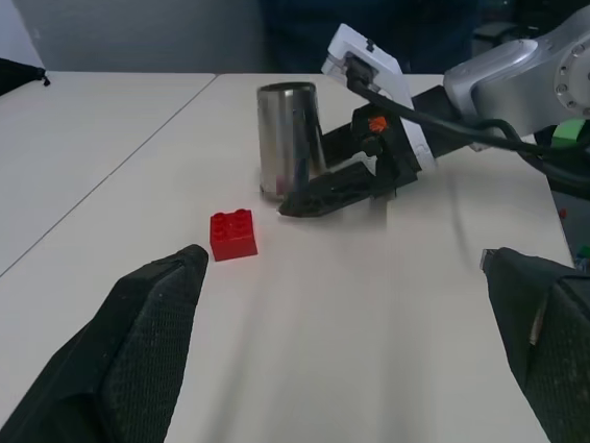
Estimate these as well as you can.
**Tell me how far into the scene point x=221, y=219 sits, measured from the camera. (Unit: centimeters) Use a full sentence.**
The depth of point x=221, y=219 is 30.2 cm.

**From where this photo was taken, how far away is point x=397, y=230? (Unit: centimeters) Use a full sentence.**
Along the camera's viewing axis, point x=397, y=230 is 30.3 cm out.

**How far into the scene is point x=29, y=229, counting from the camera? (Unit: centimeters) Use a full sentence.**
Seen from the camera, point x=29, y=229 lies at a depth of 35.1 cm.

**From the camera, how far is point x=581, y=400? (Unit: centimeters) Use a full sentence.**
Along the camera's viewing axis, point x=581, y=400 is 6.4 cm out.

**closer one? point x=414, y=237 / point x=162, y=141
Use a full sentence.**
Point x=414, y=237 and point x=162, y=141 differ in depth, and the closer of them is point x=414, y=237.

**Quick one: depth of point x=549, y=52? (Unit: centimeters) Use a full sentence.**
The estimated depth of point x=549, y=52 from the camera is 24.3 cm.

**Point x=414, y=237 from point x=29, y=229, distance? (Unit: centimeters) Use a full sentence.**
The 3D distance between point x=414, y=237 and point x=29, y=229 comes to 31.5 cm.

